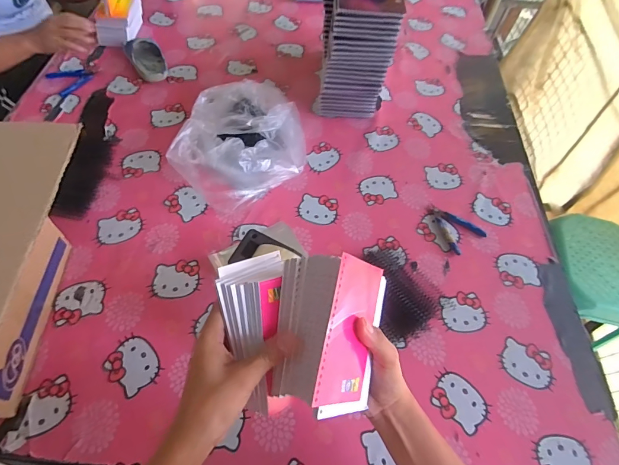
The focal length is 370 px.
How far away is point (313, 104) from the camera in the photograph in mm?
947

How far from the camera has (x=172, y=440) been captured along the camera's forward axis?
31.0 cm

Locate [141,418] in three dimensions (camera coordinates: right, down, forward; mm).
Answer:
(-248, 273, 543)

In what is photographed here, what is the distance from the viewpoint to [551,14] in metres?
1.870

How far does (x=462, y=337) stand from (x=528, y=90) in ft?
6.324

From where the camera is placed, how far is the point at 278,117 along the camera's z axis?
0.765 m

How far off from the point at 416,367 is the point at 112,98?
0.927 m

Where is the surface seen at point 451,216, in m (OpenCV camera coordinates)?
(0.297, -0.034, 0.771)

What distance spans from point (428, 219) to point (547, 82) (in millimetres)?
1625

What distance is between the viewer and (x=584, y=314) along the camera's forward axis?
109.2cm

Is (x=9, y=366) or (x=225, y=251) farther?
(x=225, y=251)

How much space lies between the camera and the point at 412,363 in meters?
0.610

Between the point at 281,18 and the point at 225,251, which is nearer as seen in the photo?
the point at 225,251

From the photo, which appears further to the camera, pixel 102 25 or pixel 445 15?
pixel 445 15

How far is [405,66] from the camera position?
1072 millimetres

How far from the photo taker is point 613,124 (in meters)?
1.364

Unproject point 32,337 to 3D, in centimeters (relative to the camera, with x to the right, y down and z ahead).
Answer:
(-42.8, 16.2, 56.9)

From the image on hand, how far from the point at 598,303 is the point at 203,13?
1.480m

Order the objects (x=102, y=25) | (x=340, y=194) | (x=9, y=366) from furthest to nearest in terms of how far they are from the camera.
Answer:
(x=102, y=25) > (x=340, y=194) > (x=9, y=366)

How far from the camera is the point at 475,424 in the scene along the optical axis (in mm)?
570

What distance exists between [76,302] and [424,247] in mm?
643

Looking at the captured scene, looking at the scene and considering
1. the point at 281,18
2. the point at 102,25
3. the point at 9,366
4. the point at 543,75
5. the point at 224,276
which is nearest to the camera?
the point at 224,276

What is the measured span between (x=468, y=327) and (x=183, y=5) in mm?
1279
